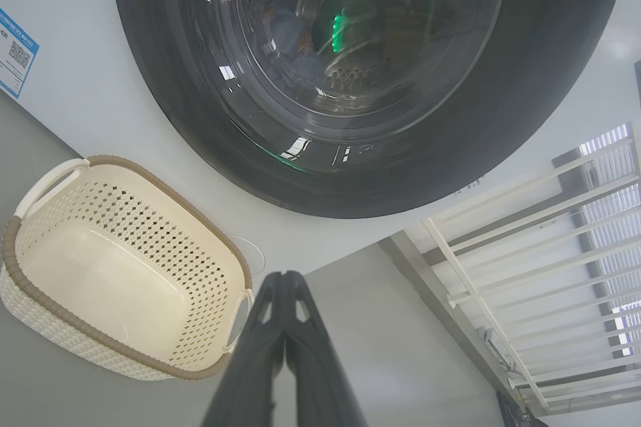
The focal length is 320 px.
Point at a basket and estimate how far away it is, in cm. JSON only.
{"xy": [125, 283], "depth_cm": 47.9}
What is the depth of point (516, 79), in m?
0.300
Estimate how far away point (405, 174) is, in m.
0.376
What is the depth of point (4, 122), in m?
0.443
